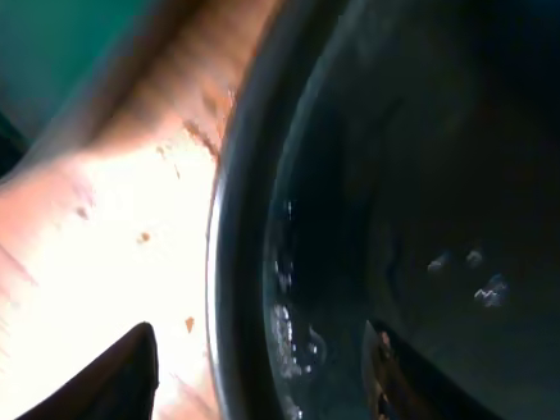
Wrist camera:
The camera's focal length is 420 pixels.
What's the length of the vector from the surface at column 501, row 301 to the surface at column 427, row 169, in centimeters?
about 4.9 cm
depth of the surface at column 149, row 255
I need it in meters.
about 0.145 m
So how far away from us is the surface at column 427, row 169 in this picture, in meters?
about 0.131 m
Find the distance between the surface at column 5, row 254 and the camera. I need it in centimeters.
about 14.8 cm
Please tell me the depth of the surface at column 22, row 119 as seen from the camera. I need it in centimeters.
about 13.9 cm
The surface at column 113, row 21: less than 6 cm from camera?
nope
